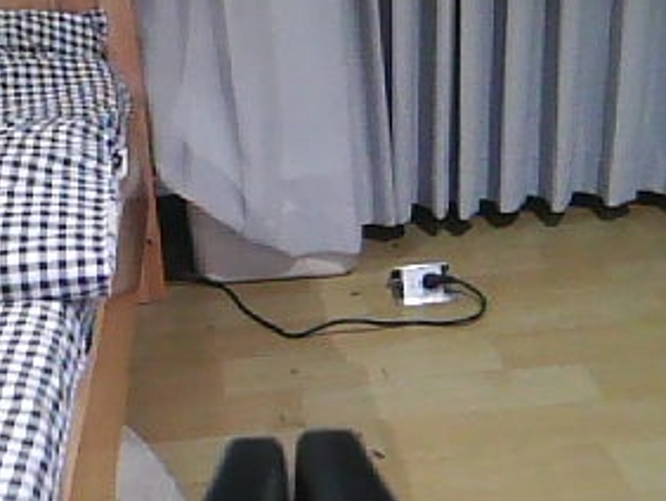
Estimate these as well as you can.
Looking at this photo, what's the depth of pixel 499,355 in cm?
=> ~211 cm
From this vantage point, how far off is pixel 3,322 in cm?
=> ~122 cm
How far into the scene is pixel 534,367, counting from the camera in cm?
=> ~207 cm
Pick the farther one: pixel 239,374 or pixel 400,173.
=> Pixel 400,173
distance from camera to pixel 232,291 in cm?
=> ~238 cm
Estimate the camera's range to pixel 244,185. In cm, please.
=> ~228 cm
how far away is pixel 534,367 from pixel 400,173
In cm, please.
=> ~62 cm
